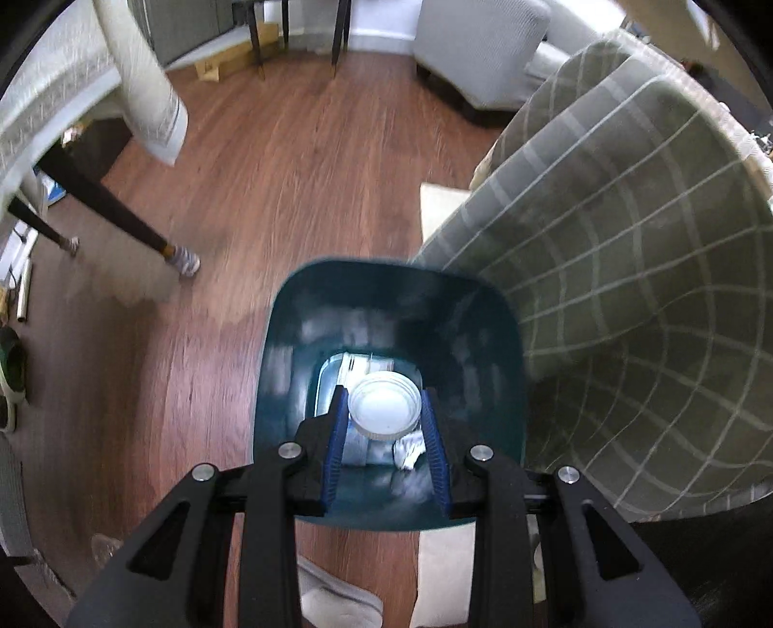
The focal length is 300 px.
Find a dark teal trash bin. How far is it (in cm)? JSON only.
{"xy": [285, 377], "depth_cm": 27.6}
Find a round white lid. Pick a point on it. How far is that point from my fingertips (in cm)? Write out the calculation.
Where the fingertips would meet: pixel (383, 397), depth ≈ 13.1 cm
Round white lid: pixel (384, 411), depth ≈ 12.0 cm
Forward = object depth − fingertip depth = 12.0 − 13.1 = -1.1 cm
Right of the fingertips ≈ 0.0 cm
Down from the fingertips ≈ 0.3 cm
Total distance = √(forward² + right² + down²) = √((-1.1)² + 0.0² + 0.3²) = 1.1 cm
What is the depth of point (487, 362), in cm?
30.6
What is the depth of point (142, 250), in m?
0.528
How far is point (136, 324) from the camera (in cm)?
47.1
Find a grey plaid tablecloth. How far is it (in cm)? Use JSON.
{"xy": [628, 266], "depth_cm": 12.6}
